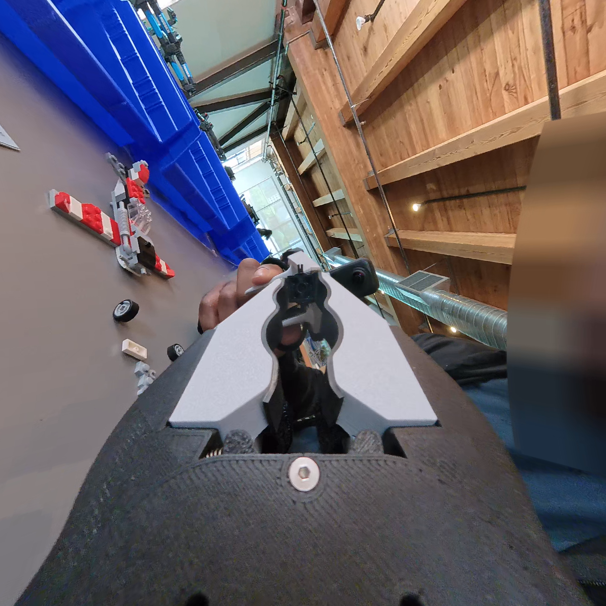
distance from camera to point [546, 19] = 55.9 inches.
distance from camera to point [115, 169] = 8.9 inches.
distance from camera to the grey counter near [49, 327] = 4.8 inches.
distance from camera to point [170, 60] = 79.7 inches.
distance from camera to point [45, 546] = 3.3 inches.
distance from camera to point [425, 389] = 2.8 inches.
